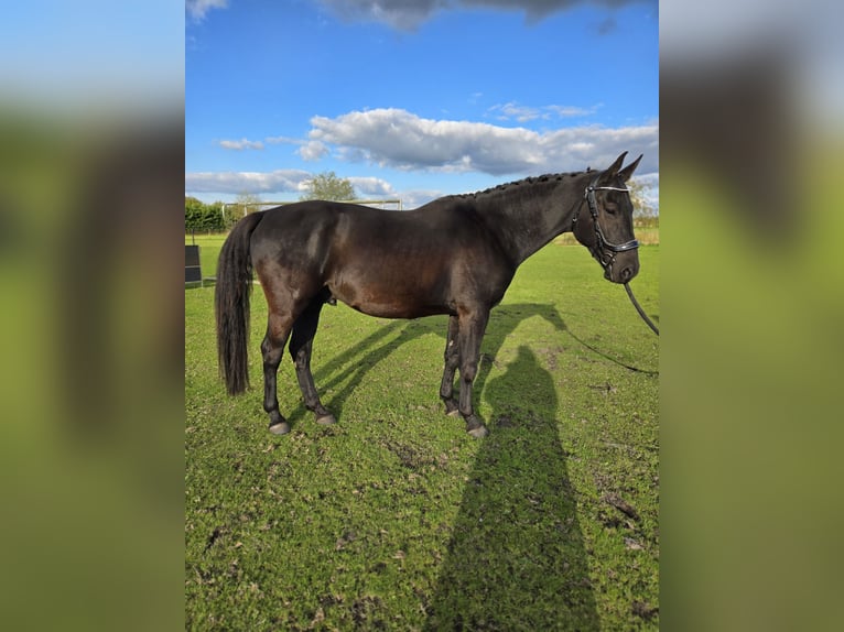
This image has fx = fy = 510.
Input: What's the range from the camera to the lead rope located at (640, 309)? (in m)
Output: Roughly 2.92 m.
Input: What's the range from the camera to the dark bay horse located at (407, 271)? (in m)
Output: Roughly 3.60 m.
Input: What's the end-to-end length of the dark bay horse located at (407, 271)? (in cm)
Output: Looks like 307 cm.
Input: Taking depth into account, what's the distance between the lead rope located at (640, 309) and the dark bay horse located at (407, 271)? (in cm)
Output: I get 155 cm.
